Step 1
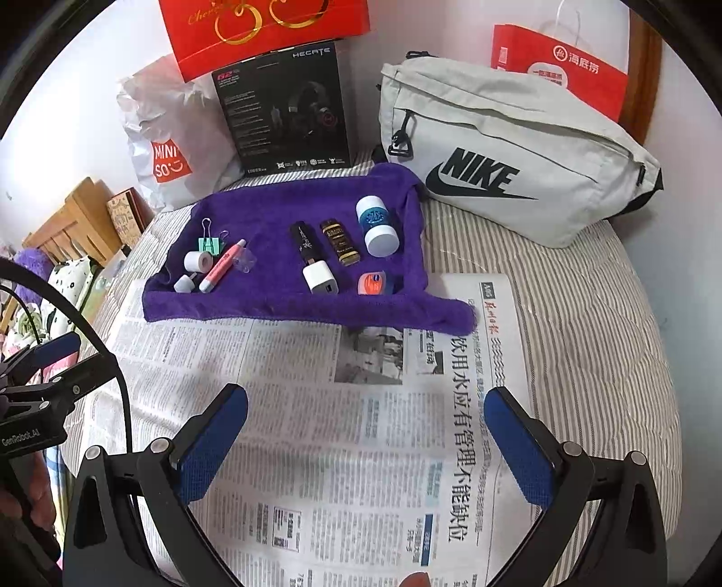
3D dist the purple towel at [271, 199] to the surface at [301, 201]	1.9 inches.
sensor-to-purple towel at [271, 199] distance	14.9 inches.
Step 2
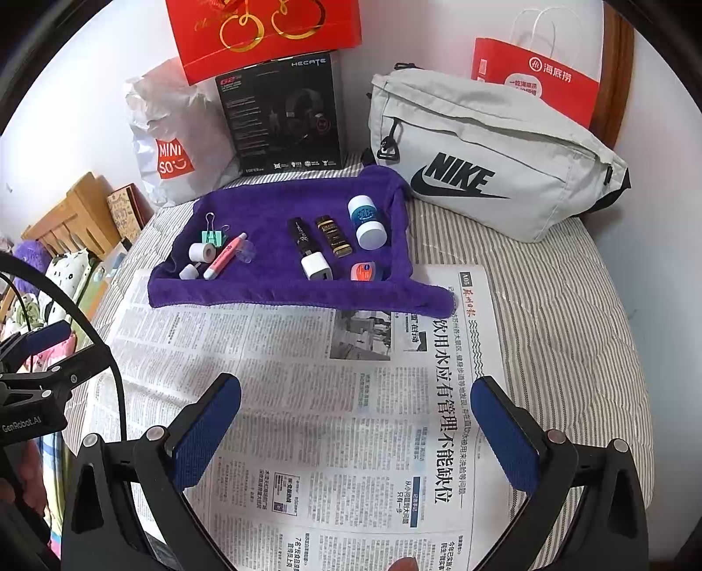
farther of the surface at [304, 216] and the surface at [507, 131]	The surface at [304, 216].
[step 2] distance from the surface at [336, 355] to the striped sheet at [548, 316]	10.1 inches.
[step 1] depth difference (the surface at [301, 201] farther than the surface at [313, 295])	5.0 inches.
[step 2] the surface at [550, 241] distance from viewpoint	13.5 inches.
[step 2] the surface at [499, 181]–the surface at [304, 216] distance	11.1 inches.
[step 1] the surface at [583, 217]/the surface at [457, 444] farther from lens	The surface at [583, 217].
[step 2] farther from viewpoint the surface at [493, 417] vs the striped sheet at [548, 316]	The striped sheet at [548, 316].
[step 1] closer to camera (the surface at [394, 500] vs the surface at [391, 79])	The surface at [394, 500].
